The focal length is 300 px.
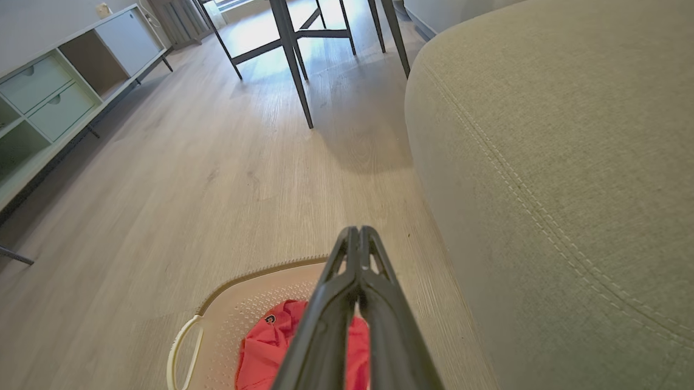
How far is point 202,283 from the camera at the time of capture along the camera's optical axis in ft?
2.39

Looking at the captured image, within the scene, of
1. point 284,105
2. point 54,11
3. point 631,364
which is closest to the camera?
point 631,364

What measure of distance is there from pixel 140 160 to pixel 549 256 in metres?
1.64

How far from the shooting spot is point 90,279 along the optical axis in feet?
2.94

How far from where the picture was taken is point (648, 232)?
0.17m

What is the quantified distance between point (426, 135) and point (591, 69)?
0.650ft

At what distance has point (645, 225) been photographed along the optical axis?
0.17 metres

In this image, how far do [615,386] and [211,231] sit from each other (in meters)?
0.88

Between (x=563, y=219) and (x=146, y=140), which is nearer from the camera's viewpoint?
(x=563, y=219)

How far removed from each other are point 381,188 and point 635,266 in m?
0.59

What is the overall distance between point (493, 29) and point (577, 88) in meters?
0.18

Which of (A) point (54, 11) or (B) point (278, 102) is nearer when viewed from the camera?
(B) point (278, 102)

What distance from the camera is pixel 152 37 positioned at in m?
2.32

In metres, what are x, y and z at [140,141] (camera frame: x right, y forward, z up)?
(-1.076, 1.567, 0.282)

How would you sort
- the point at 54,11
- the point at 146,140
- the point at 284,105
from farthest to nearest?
the point at 54,11
the point at 146,140
the point at 284,105

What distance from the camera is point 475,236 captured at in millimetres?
299

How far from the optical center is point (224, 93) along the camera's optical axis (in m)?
1.67

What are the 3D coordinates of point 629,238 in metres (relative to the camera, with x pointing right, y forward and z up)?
(0.173, 0.174, -0.027)

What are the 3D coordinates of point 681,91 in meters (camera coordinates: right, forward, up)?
(0.237, 0.192, 0.073)

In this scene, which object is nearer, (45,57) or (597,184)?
(597,184)

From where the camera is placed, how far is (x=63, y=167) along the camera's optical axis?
168.9 cm

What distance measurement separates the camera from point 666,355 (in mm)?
148

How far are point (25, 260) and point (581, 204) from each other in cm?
160.1
